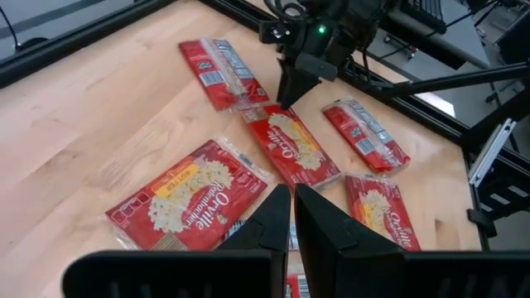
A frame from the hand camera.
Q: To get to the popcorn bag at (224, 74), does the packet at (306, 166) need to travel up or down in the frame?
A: up
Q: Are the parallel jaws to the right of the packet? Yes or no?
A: no
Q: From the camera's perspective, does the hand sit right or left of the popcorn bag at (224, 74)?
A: right
